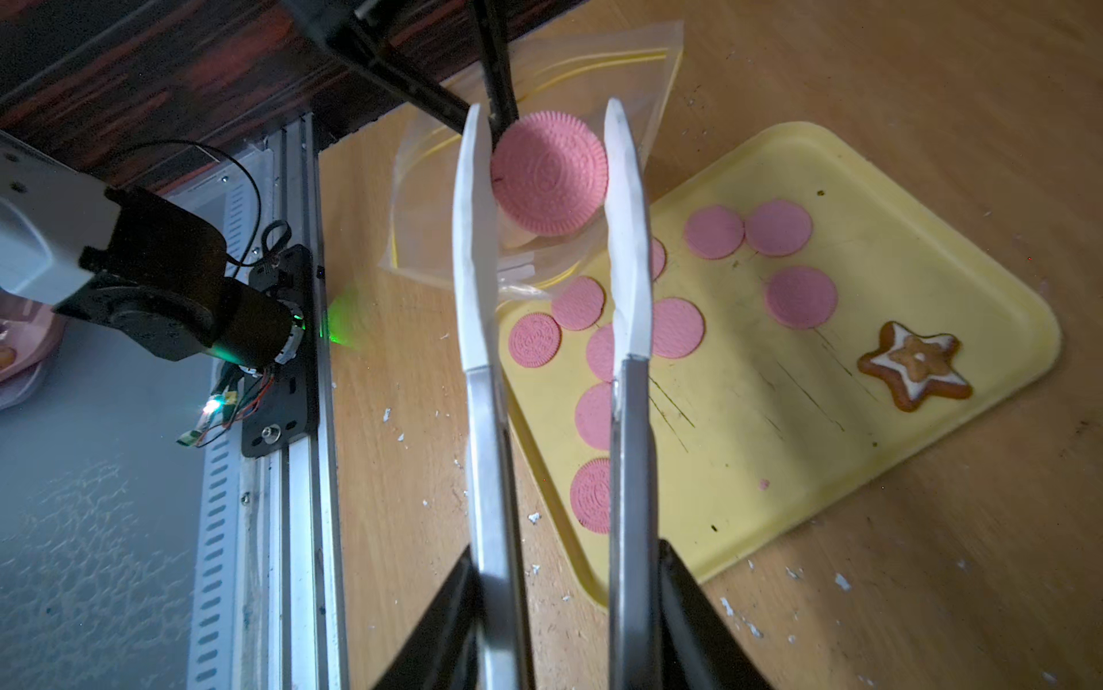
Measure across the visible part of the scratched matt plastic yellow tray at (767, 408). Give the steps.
Physical size ≈ 22.6 cm
Edge pixels: (703, 170), (885, 470)
Size in pixels = √((885 - 703)² + (470 - 170)²) = 351 px
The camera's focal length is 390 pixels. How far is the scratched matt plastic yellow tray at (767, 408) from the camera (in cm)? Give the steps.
Depth = focal length × physical size / size in pixels = 390 × 22.6 / 351 = 25.1 cm
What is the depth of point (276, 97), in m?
0.489
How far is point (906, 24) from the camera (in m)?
0.312
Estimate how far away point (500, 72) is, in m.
0.158
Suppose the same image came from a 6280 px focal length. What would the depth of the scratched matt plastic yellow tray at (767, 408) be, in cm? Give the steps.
Depth = focal length × physical size / size in pixels = 6280 × 22.6 / 351 = 404.4 cm
